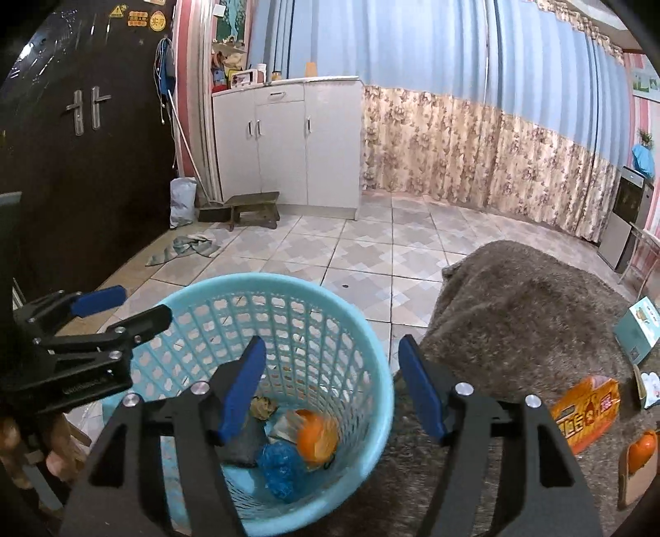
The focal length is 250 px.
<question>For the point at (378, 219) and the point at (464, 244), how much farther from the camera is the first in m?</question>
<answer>It's 0.23 metres deeper.</answer>
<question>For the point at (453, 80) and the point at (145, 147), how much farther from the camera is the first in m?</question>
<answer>It's 0.22 metres deeper.</answer>
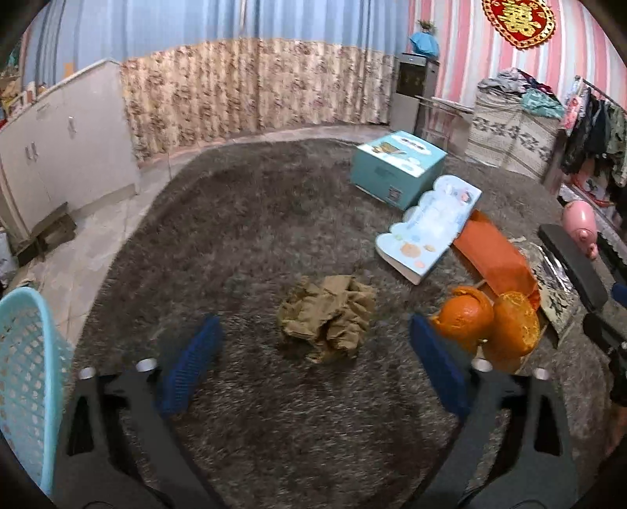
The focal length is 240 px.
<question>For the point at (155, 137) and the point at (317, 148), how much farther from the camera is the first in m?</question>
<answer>It's 1.24 metres deeper.</answer>
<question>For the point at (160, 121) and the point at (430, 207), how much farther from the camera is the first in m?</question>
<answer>It's 1.29 metres deeper.</answer>
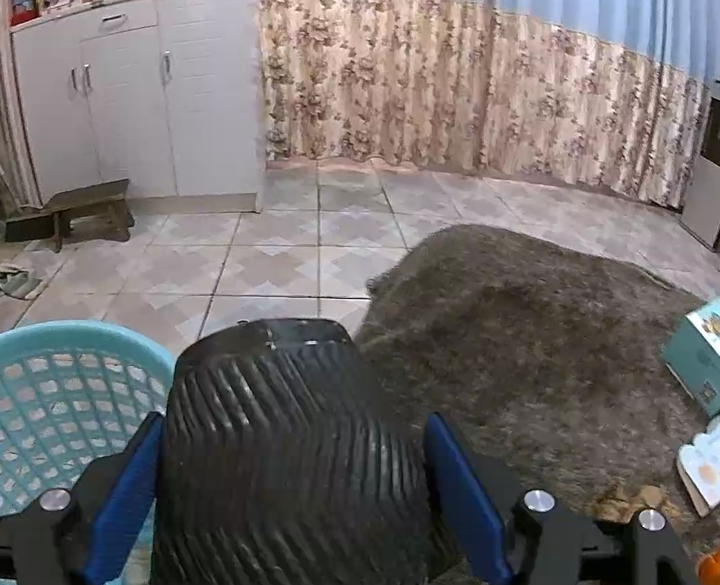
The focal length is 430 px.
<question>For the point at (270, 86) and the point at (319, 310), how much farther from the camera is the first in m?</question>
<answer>It's 0.77 metres deeper.</answer>
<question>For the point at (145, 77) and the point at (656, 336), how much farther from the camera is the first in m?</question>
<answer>It's 0.97 metres deeper.</answer>
